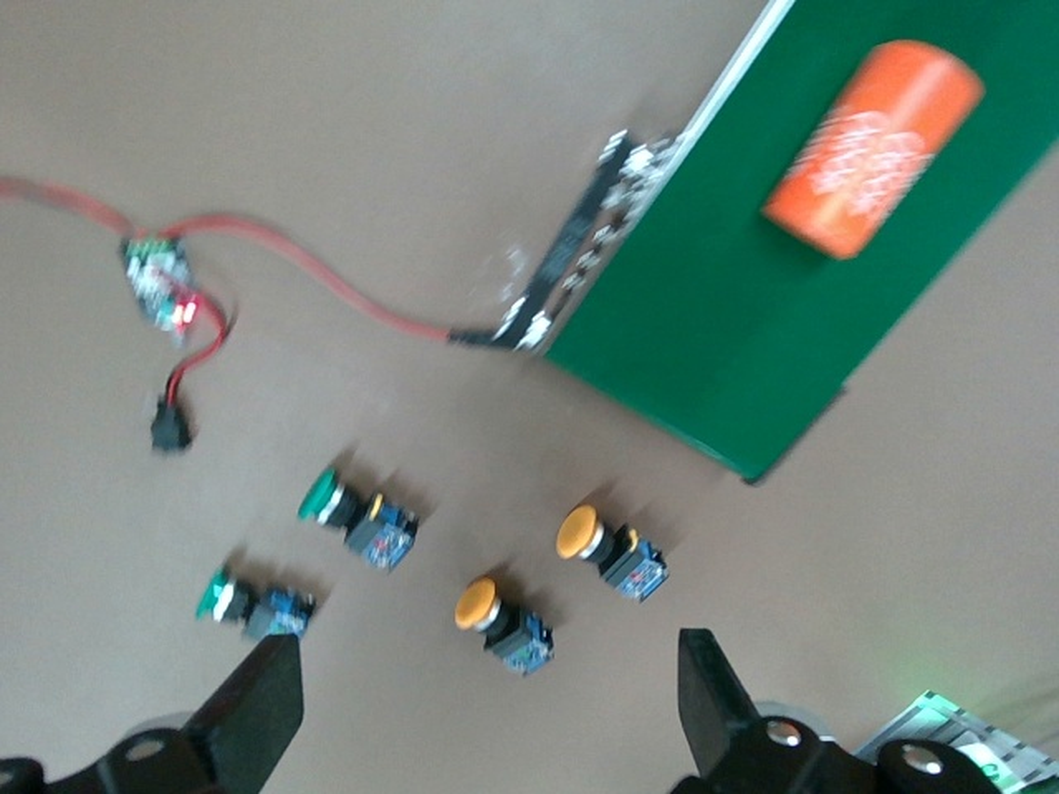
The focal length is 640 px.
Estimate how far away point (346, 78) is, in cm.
35.1
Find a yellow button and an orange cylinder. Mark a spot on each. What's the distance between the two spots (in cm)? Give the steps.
Yellow button: pixel (475, 602), depth ≈ 47.4 cm
Orange cylinder: pixel (914, 91), depth ≈ 27.4 cm
Gap in the image plane ≈ 35.0 cm
Depth gap = 47.4 − 27.4 = 20.0 cm
Distance = √(gap in the image plane² + depth gap²) = √(35.0² + 20.0²) = 40.3 cm
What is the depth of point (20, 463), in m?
0.450
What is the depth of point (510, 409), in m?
0.435
